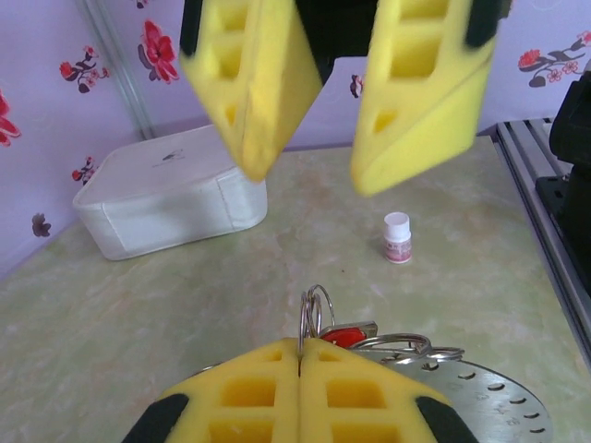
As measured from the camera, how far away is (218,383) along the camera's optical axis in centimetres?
6.9

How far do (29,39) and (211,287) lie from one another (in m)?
0.550

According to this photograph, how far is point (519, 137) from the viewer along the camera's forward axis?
1.889 feet

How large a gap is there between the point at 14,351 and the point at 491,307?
19.72 inches

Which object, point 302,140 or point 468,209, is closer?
point 468,209

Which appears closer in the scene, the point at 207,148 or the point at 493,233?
the point at 493,233

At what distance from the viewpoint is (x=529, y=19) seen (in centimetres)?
54.7

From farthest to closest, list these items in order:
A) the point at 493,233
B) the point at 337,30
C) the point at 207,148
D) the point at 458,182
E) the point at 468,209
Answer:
the point at 207,148 → the point at 458,182 → the point at 468,209 → the point at 493,233 → the point at 337,30

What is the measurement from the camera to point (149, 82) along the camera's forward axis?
2.552 feet

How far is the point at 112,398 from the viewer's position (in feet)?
1.066

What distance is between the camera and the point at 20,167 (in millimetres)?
588

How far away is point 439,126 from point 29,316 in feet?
1.758

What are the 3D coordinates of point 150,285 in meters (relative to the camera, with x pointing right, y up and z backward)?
(-0.182, -0.081, -0.452)

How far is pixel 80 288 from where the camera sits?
1.563ft

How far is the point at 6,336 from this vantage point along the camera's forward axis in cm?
42.5

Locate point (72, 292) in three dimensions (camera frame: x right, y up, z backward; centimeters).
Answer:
(-29.3, -9.3, -47.2)

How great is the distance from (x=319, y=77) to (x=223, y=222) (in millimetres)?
381
